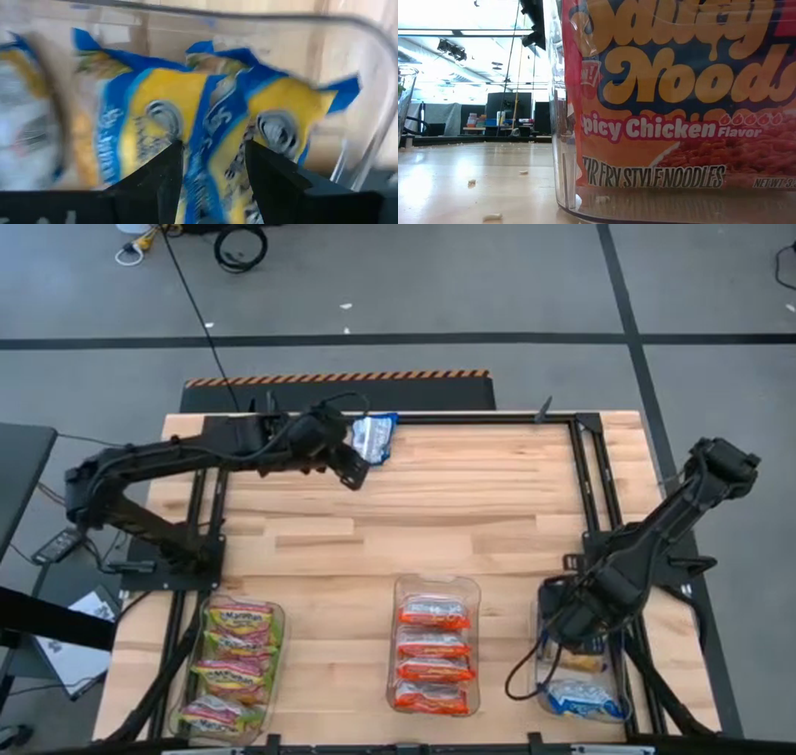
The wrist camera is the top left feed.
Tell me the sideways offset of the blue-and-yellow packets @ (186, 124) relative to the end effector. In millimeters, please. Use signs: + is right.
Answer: -16
